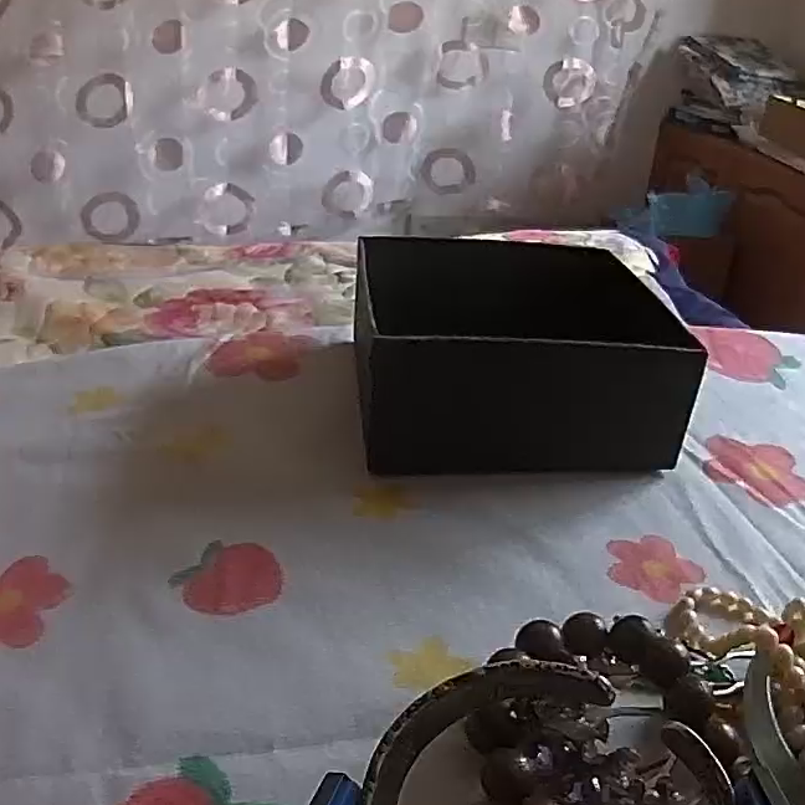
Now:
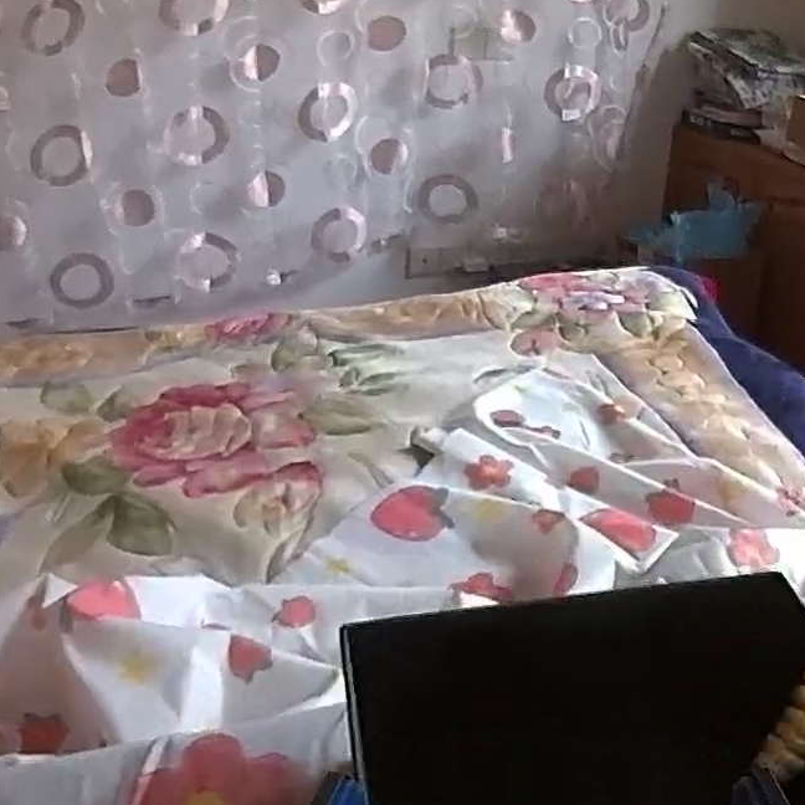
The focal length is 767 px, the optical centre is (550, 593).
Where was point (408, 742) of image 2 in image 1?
[386, 309]
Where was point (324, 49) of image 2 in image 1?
[350, 27]
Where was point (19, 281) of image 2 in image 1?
[53, 212]
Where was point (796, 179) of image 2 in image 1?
[767, 171]
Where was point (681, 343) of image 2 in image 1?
hidden
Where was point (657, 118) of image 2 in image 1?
[646, 113]
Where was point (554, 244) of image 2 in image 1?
[543, 218]
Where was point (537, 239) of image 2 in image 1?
[527, 213]
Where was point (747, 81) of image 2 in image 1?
[729, 82]
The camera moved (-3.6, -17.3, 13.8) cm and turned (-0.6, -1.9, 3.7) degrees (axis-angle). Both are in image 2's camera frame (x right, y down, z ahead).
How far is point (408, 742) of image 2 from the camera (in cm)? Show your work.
Same point in image 1: (386, 309)
Lens distortion: too large to triangulate
Depth ≈ 20.2 cm
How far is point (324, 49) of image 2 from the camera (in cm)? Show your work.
Same point in image 1: (350, 27)
Lens distortion: too large to triangulate
Depth ≈ 135.6 cm
